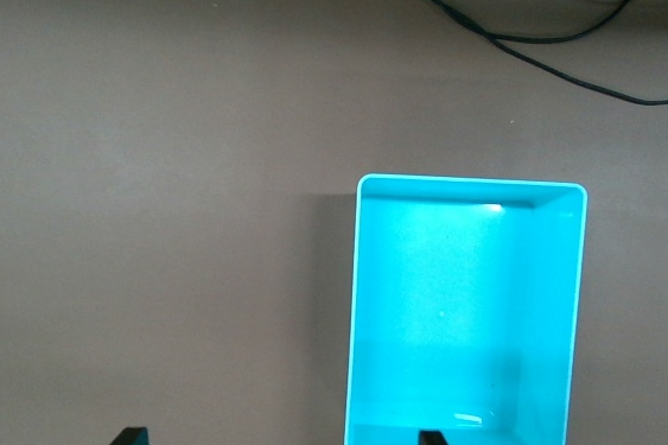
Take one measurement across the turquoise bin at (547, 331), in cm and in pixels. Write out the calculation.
Physical size ~ 25.3 cm
Edge pixels: (351, 321), (575, 332)
Size in the image = sqrt((575 - 351)**2 + (332 - 321)**2) = 224 px
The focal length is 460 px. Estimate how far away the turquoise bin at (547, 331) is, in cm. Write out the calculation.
Depth = focal length * physical size / size in the image = 460 * 25.3 / 224 = 52.0 cm
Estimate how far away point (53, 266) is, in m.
0.590
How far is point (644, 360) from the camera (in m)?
0.589
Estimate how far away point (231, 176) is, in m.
0.578
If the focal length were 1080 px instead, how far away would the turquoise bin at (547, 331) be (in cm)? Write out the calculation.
Depth = focal length * physical size / size in the image = 1080 * 25.3 / 224 = 122.0 cm
